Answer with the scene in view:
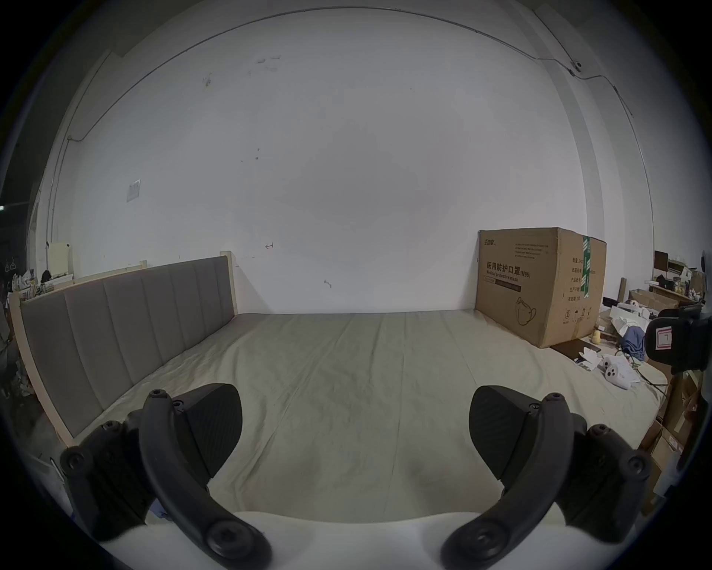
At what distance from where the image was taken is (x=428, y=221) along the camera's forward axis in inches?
44.14

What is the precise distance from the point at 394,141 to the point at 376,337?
3.499ft

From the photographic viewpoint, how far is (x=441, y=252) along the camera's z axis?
115.7 cm

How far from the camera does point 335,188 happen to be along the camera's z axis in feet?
3.532

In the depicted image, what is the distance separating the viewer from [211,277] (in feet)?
2.965

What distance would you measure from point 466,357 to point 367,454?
0.501 meters

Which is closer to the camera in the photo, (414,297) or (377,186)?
(377,186)

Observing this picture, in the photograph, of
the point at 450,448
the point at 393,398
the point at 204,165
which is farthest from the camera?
the point at 204,165

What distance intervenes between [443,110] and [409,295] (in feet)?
4.008

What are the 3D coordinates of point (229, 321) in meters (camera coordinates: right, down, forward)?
(-0.727, 0.205, 1.058)

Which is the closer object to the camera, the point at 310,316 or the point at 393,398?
the point at 393,398

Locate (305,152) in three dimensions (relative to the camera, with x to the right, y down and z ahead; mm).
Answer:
(-288, -760, 1026)

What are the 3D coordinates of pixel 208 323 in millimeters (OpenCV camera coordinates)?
(-719, 180, 859)

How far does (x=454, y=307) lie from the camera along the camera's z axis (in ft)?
4.015

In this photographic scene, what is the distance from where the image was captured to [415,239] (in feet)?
3.742

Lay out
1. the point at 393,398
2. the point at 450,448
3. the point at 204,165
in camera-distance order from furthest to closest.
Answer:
the point at 204,165
the point at 393,398
the point at 450,448

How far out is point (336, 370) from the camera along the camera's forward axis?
614mm

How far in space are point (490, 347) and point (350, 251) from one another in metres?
0.833

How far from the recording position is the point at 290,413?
422 millimetres

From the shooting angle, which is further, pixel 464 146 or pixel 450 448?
pixel 464 146

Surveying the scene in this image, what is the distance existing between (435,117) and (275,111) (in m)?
0.994

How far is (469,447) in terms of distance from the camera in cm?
29.6

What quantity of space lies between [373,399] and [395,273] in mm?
798
